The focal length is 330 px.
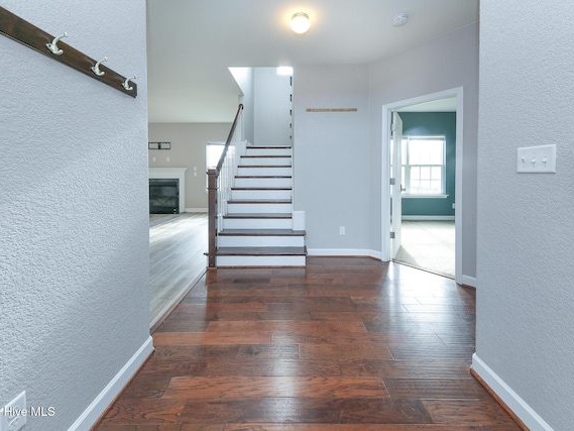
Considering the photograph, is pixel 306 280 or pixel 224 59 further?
pixel 224 59

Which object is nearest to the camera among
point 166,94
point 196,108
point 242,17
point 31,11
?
point 31,11

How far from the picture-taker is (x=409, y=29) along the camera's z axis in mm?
3169

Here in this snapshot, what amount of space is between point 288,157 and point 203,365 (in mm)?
4176

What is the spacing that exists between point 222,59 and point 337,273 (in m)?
2.94

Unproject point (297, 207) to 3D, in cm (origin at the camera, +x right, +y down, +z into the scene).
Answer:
(13, -11, 428)

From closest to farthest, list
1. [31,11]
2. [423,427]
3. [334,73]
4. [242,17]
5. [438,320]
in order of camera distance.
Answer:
[31,11], [423,427], [438,320], [242,17], [334,73]

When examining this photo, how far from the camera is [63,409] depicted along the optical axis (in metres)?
1.12

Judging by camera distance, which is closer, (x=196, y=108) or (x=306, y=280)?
(x=306, y=280)

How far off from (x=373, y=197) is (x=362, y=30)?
1853 mm

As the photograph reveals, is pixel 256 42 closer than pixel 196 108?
Yes

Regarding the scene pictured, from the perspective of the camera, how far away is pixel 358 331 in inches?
82.4

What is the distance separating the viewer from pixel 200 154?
931cm

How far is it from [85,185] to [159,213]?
8.43 meters

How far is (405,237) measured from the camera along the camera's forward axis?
226 inches

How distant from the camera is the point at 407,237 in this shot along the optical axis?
574 centimetres

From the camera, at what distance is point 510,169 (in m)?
1.38

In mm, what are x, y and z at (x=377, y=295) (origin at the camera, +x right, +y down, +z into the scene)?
(768, 674, 2795)

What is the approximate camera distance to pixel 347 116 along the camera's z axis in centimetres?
418

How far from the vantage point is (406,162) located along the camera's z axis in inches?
315

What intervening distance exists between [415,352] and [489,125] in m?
1.24

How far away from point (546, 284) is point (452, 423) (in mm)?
648

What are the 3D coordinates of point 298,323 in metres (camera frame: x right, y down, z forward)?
(0.07, 0.72, 2.22)
